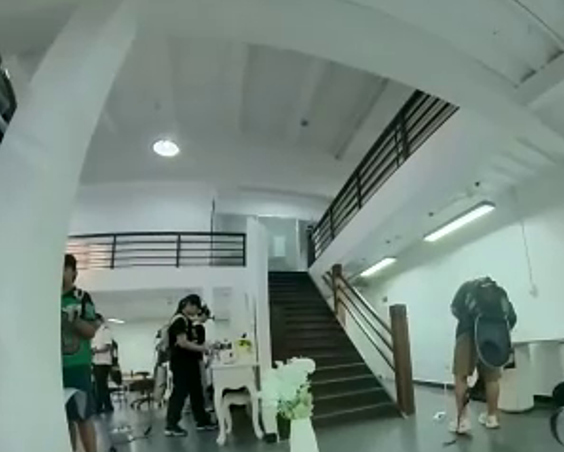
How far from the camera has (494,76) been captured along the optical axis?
1.629 meters

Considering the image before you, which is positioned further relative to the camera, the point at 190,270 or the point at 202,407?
the point at 190,270

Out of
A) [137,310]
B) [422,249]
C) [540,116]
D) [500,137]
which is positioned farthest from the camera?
[137,310]

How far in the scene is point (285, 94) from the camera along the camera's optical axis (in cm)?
499.9

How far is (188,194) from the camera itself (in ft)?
23.080

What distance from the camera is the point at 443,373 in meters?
3.257

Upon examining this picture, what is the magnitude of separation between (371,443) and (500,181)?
3.203 meters

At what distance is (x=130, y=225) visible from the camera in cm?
663.2

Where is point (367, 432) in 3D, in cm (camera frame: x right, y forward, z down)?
(68.3, 213.2, 189.7)

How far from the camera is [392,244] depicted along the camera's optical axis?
4.590m

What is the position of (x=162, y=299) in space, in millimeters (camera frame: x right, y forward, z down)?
(-2426, 5844, 1318)

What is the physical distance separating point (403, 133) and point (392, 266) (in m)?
2.721

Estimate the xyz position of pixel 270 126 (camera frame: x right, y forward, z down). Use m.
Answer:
(-0.261, 5.771, -1.862)

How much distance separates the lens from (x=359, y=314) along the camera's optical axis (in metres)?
3.950

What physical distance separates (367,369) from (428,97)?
336.2 centimetres

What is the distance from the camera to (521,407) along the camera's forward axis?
5.637 ft

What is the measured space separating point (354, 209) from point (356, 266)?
4.255ft

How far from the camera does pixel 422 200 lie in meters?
3.220

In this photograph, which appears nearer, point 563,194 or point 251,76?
point 563,194

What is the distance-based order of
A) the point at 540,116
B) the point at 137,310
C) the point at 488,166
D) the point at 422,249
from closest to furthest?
the point at 540,116, the point at 488,166, the point at 422,249, the point at 137,310

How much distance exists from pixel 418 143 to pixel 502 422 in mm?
3069

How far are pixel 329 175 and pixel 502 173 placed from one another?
14.030ft

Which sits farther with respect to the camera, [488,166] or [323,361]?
[323,361]
